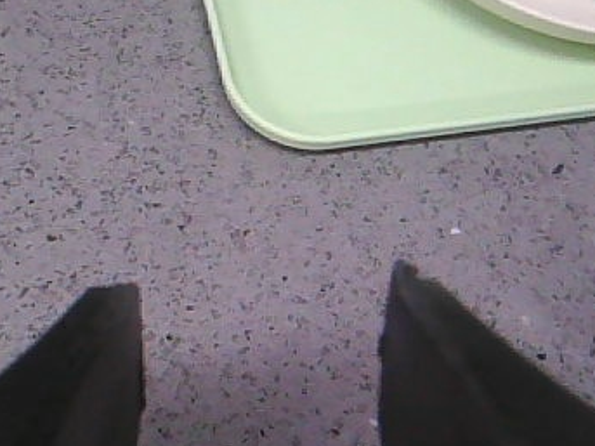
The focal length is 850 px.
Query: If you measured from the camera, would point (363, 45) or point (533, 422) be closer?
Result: Point (533, 422).
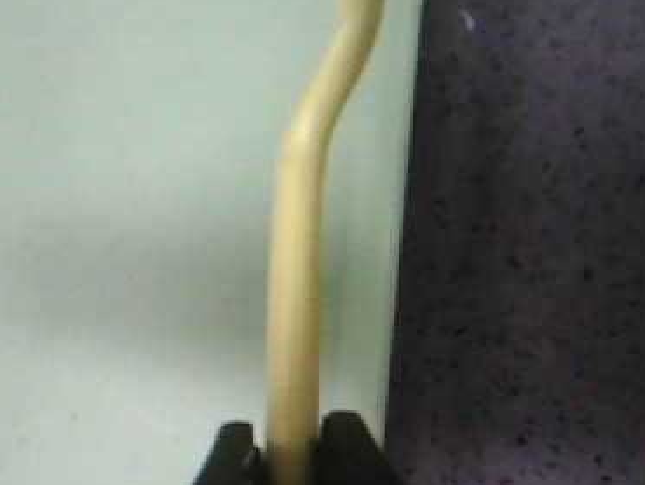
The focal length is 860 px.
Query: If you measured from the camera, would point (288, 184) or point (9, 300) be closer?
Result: Point (288, 184).
